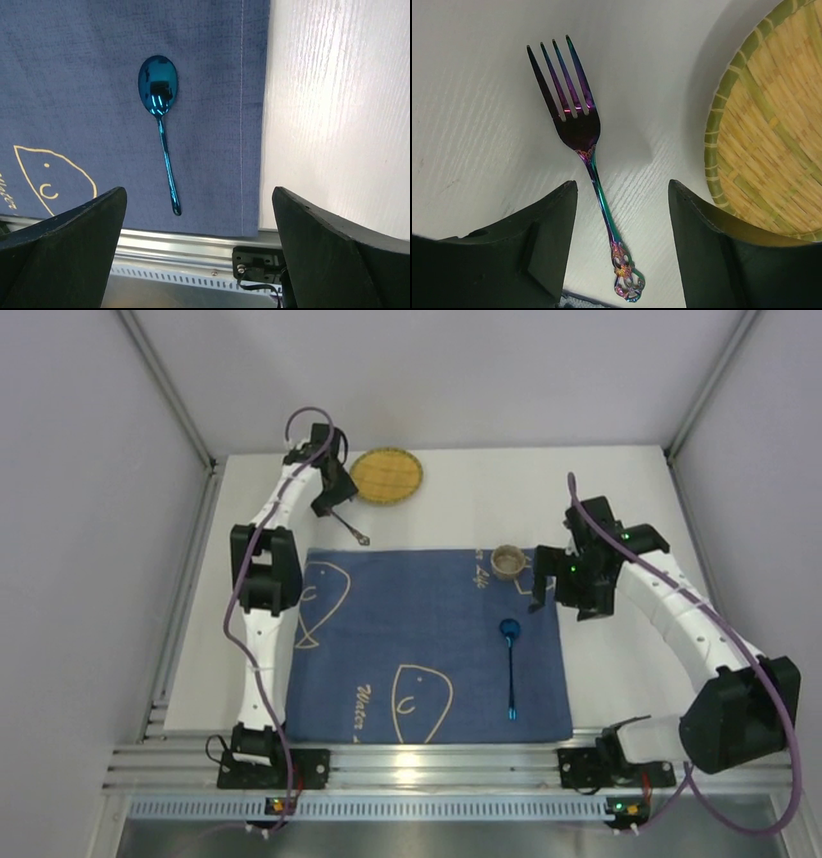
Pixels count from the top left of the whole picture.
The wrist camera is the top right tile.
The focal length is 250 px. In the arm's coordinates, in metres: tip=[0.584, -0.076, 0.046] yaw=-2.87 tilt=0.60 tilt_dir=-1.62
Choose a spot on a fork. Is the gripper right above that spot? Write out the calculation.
Fork: at (580, 121)
Spot straight below the gripper: (616, 175)
Offset right in the picture: about -0.022 m
Offset up in the picture: about 0.037 m
Picture right, in the arm's axes = (cos(yaw), sin(yaw)) = (cos(-2.87), sin(-2.87)) = (-0.963, -0.268)
Picture up, in the arm's axes = (-sin(yaw), cos(yaw)) = (0.268, -0.963)
Move = offset right * picture right + offset up * picture up = -0.022 * (-0.963, -0.268) + 0.037 * (0.268, -0.963) = (0.031, -0.030) m
Target = tip + move = (0.584, -0.076) + (0.031, -0.030) = (0.615, -0.106) m
Length of the move = sqrt(0.031^2 + (-0.030)^2) = 0.043 m
Lined up (within 0.02 m)? 0.043 >= 0.02, so no
